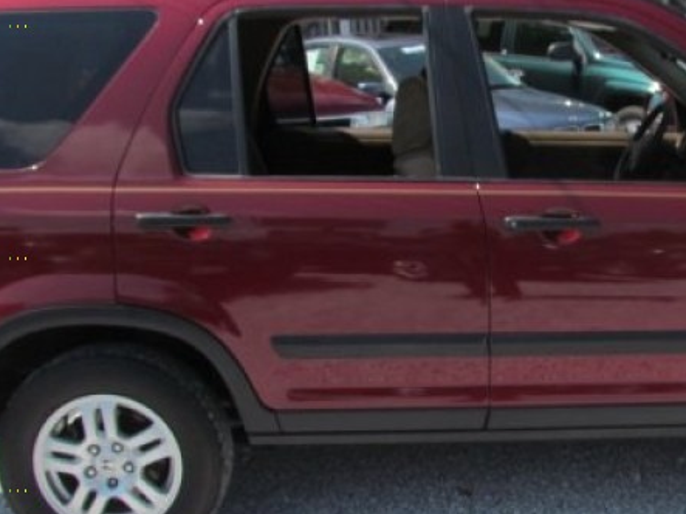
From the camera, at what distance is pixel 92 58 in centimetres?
350

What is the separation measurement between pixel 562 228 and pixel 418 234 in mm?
437

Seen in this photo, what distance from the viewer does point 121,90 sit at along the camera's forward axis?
3.47m

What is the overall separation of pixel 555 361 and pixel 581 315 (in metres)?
0.17

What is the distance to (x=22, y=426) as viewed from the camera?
355 cm

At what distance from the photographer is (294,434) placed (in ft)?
11.7

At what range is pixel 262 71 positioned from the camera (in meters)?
4.15

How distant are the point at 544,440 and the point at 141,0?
184 centimetres

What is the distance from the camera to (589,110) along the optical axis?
29.7 ft

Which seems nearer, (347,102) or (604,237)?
(604,237)

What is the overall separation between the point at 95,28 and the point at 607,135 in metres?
2.13

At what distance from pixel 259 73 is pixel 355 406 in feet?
4.27

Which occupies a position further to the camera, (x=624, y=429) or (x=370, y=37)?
(x=370, y=37)

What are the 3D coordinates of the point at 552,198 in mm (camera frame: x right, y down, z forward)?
(637, -178, 3363)

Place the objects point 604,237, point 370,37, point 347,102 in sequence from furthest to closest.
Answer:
point 370,37, point 347,102, point 604,237

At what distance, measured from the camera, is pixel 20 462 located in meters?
3.57

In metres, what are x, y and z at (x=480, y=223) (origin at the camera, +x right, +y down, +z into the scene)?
(0.42, -0.10, 3.36)

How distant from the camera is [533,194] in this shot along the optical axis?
3.37 metres

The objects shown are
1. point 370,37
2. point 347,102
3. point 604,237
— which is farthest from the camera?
point 370,37

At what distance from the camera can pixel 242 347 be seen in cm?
346

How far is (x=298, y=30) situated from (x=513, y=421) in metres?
1.83

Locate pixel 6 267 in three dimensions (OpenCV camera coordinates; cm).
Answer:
(-98, 3, 345)

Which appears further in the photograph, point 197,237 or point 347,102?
point 347,102
